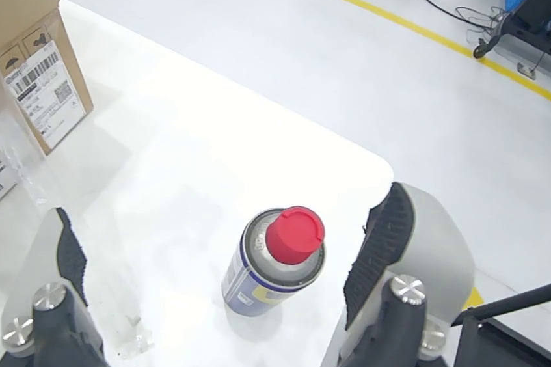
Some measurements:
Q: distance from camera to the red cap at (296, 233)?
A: 20cm
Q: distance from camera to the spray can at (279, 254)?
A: 21cm
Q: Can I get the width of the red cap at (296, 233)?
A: 4cm
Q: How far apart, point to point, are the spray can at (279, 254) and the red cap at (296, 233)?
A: 2cm
